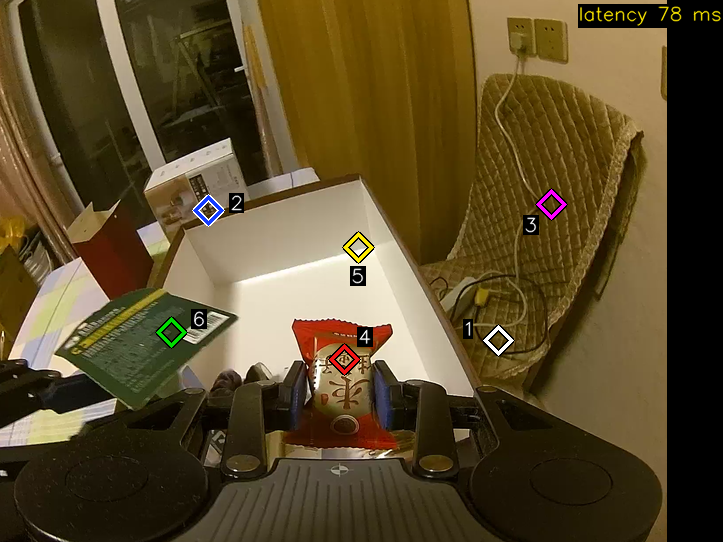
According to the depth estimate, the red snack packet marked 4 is thirteen centimetres from the camera.
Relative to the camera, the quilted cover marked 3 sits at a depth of fifty-three centimetres.
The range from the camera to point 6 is seventeen centimetres.
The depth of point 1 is sixty-seven centimetres.
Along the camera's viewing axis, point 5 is forty-six centimetres out.
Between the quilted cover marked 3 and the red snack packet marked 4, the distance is sixty-one centimetres.
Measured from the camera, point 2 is fifty-eight centimetres away.
